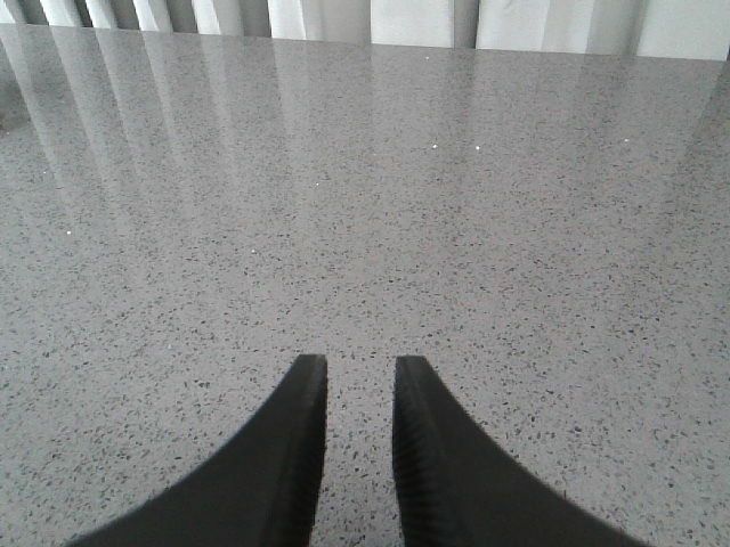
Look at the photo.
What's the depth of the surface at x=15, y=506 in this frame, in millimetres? 257
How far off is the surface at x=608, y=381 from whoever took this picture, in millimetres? 299
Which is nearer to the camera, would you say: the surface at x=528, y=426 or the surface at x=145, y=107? surface at x=528, y=426
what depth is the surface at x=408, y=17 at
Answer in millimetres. 647
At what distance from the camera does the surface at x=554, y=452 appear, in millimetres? 269
